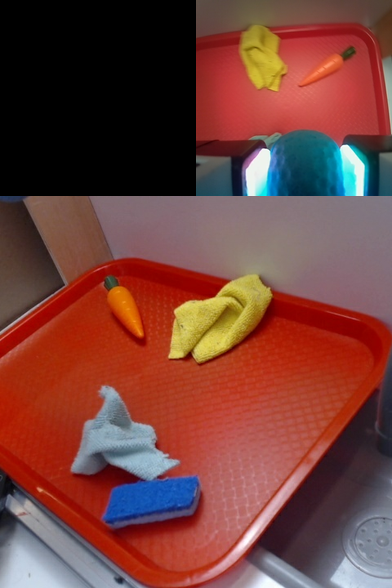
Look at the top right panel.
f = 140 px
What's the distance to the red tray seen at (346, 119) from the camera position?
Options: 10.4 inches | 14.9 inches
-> 10.4 inches
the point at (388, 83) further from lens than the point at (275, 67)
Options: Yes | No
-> Yes
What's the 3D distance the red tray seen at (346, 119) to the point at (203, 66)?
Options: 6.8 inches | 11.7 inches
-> 11.7 inches
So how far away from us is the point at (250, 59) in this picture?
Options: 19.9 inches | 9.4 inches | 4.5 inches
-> 9.4 inches
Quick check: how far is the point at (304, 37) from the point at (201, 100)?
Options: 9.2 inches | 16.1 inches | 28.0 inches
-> 9.2 inches
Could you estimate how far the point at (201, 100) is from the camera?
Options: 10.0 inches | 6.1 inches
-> 10.0 inches
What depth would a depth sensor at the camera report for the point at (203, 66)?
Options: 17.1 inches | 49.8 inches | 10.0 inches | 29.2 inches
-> 10.0 inches
